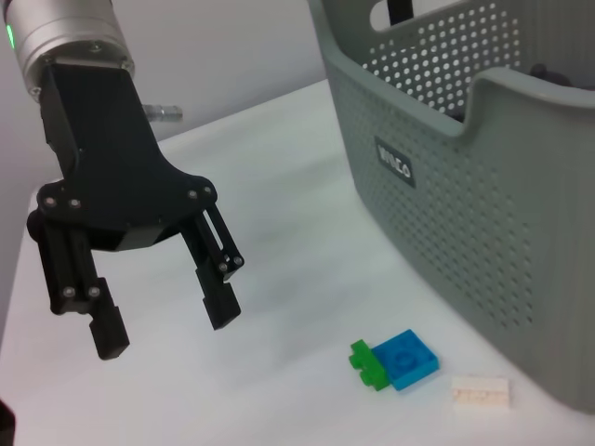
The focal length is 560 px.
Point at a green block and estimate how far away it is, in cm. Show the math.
Pixel: (369, 363)
Edges: (352, 343), (382, 388)
Apparent size = sqrt((382 - 352)^2 + (388 - 343)^2) = 54 px
Physical size: about 3.5 cm
Depth = focal length * physical size / apparent size = 560 * 3.5 / 54 = 36.3 cm
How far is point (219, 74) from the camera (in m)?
0.762
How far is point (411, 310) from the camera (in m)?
0.398
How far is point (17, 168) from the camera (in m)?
0.747
